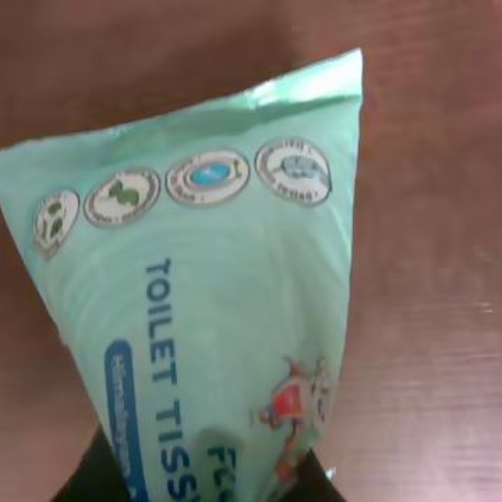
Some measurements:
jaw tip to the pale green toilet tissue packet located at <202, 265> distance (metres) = 0.04
